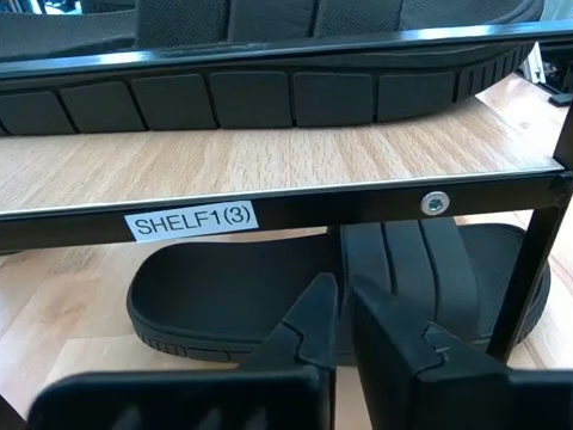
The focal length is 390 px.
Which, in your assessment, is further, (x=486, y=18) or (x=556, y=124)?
(x=556, y=124)

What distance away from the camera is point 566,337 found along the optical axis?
0.711 feet

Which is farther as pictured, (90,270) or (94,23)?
(90,270)

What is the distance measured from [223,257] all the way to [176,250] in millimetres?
34

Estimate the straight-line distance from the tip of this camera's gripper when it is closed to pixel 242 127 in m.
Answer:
0.059

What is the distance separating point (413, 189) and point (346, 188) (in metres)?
0.017

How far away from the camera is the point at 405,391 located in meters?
0.063

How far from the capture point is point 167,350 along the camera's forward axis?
0.213 m

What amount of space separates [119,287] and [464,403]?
283 millimetres

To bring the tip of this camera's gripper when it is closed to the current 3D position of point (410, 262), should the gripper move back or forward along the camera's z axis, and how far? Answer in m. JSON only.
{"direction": "forward", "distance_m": 0.079}

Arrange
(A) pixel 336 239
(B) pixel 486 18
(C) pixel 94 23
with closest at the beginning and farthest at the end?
1. (B) pixel 486 18
2. (C) pixel 94 23
3. (A) pixel 336 239

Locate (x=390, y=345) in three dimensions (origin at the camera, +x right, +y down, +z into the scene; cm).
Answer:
(1.9, 2.4, 6.9)

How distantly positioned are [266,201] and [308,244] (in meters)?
0.151

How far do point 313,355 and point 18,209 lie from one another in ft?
0.263

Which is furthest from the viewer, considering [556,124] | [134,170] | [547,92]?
[547,92]

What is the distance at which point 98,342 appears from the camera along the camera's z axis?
0.248 m

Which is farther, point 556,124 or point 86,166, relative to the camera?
point 556,124

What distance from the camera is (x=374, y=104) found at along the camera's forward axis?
0.116m

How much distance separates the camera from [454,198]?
0.320 feet

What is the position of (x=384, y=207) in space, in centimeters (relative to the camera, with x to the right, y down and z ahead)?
(2.5, -0.2, 9.8)

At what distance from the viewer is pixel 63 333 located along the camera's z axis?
0.839 ft

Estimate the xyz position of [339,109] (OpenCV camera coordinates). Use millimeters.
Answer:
(16, -32, 117)

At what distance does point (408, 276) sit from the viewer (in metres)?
0.182

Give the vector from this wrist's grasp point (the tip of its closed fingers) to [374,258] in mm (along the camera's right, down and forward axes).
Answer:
(28, 1, 80)

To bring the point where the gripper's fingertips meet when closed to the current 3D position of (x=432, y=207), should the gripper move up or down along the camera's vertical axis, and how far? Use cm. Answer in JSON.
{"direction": "up", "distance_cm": 2.2}

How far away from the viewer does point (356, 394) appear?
20.2 cm

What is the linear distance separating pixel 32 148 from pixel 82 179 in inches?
1.28
